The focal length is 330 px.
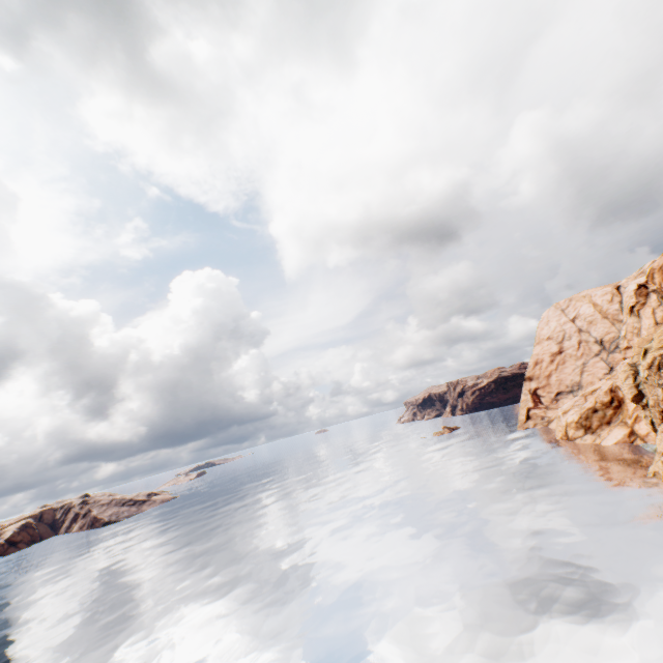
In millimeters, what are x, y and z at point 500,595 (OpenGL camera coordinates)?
(11736, -18267, -22969)

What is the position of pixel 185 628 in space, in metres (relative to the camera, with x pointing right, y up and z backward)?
(-13.16, -26.83, -29.97)

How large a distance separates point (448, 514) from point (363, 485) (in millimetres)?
28507

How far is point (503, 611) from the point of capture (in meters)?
21.3

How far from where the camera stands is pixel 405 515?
43.2m

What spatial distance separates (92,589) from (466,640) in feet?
176

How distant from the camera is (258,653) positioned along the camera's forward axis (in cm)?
2378

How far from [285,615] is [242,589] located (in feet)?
30.4

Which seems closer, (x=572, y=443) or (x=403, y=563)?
(x=403, y=563)

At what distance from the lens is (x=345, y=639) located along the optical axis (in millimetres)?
22734

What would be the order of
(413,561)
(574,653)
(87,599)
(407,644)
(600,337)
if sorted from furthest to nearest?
(600,337), (87,599), (413,561), (407,644), (574,653)

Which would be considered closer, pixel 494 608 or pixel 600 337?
pixel 494 608

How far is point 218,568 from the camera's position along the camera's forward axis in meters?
42.5

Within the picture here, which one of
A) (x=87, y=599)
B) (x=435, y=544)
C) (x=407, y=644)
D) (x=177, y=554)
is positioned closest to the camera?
(x=407, y=644)

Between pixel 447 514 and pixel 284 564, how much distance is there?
65.5ft

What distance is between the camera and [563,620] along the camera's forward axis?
19.4 m

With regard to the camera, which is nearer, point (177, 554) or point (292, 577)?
point (292, 577)

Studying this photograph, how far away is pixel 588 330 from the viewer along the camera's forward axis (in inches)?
3061

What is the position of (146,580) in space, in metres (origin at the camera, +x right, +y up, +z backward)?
(-25.14, -33.87, -45.06)

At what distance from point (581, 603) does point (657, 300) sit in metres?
55.9

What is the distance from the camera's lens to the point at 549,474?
1715 inches

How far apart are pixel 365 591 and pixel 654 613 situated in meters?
19.0

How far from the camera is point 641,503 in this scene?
30.0 metres
